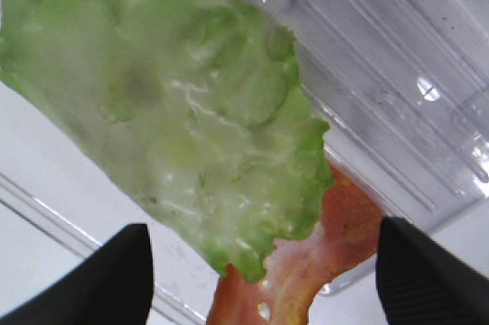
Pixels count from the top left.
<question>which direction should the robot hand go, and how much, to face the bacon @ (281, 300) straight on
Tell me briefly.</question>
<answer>The move is 0.9 cm to the right and 5.1 cm down.</answer>
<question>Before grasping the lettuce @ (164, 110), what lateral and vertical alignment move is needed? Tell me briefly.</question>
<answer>The offset is 2.7 cm to the left and 3.4 cm up.</answer>
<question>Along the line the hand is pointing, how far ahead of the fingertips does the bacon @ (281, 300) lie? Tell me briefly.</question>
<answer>I'd say 4.0 cm.</answer>
